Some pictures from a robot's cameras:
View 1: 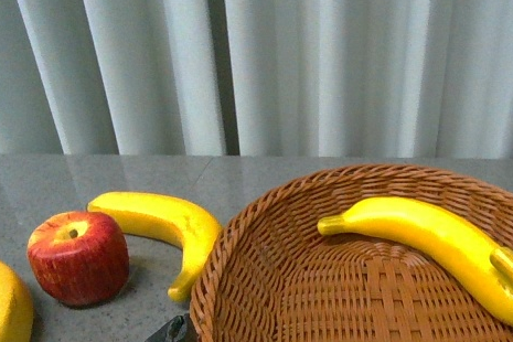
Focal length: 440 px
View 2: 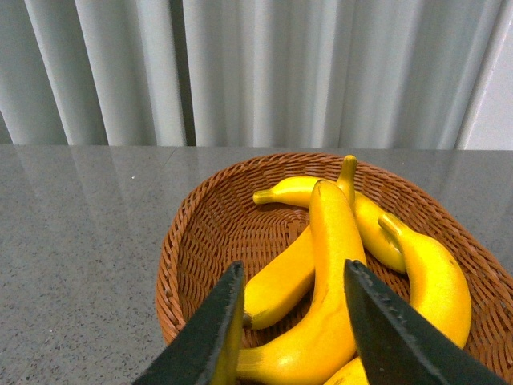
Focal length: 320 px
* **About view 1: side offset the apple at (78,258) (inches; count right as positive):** -7.4
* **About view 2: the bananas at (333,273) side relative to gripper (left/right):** right
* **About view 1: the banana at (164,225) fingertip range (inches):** 13.2
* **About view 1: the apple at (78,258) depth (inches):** 12.5
